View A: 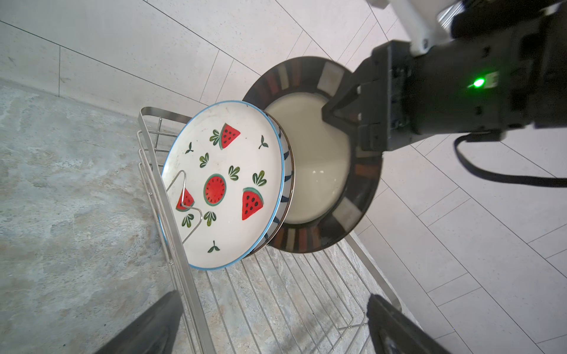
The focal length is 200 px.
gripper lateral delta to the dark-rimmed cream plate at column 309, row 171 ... 4.7 cm right
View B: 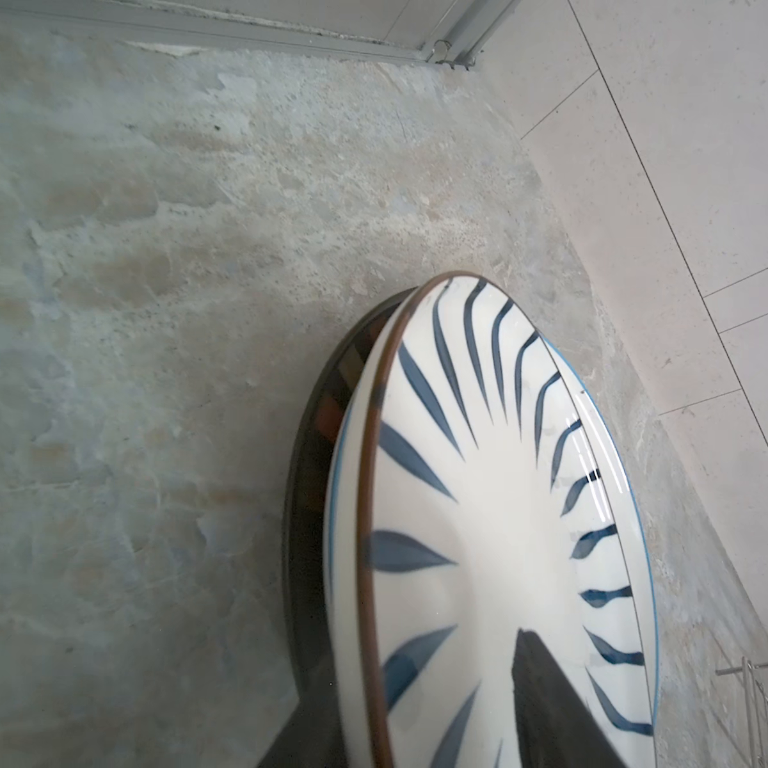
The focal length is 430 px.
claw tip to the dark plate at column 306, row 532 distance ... 4.5 cm
